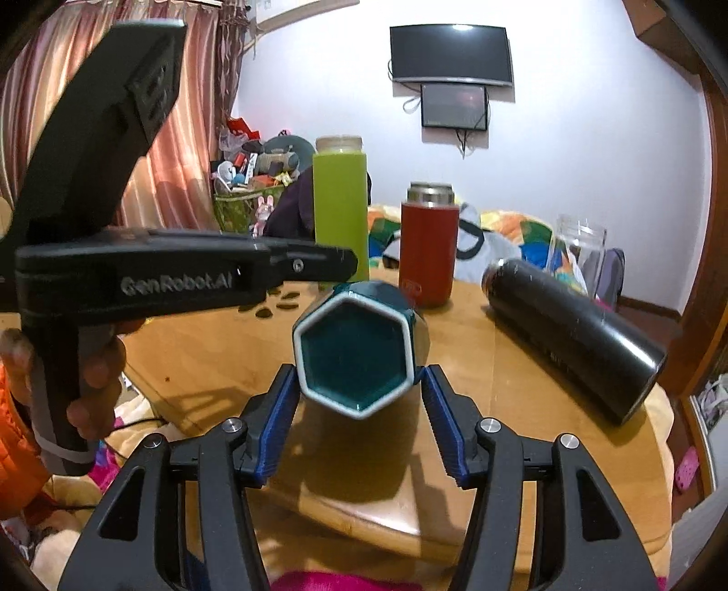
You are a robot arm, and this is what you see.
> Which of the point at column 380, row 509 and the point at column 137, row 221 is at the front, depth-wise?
The point at column 380, row 509
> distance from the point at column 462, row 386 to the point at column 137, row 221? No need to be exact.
192cm
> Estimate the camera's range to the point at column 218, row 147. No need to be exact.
181cm
